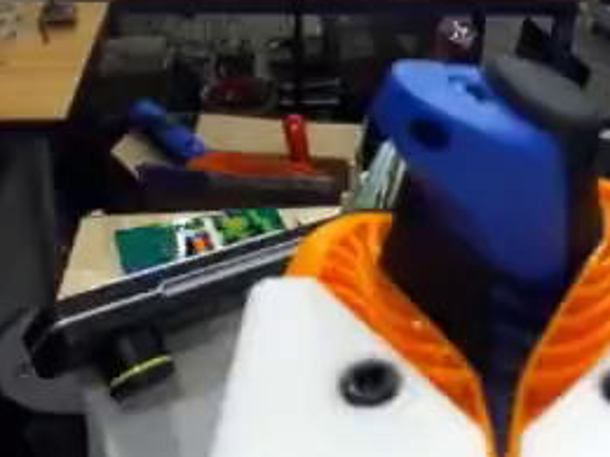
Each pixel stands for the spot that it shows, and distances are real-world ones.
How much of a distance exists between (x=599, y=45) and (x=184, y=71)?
225.9cm

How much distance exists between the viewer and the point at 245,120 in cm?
138.3

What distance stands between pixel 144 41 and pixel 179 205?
145.1cm

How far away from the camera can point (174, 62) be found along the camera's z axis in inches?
96.39

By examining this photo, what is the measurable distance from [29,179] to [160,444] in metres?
1.374

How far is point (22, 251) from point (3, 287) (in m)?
0.077

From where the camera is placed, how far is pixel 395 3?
215.5 centimetres

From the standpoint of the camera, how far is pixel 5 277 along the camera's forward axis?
155.7 cm

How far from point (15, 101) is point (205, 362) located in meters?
1.221

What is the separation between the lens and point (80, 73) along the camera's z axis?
155.4 cm

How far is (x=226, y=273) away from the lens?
0.315 meters

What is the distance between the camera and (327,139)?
4.372ft

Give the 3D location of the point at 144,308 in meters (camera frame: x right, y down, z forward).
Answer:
(-0.051, 0.025, 0.299)

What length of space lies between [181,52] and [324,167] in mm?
1472

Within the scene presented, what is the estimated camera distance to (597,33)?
13.262 ft

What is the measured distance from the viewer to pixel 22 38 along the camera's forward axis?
169.4 cm

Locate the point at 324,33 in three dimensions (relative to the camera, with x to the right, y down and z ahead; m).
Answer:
(0.063, -0.629, 2.773)

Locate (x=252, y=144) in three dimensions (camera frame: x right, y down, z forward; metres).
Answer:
(-0.076, -0.127, 1.315)
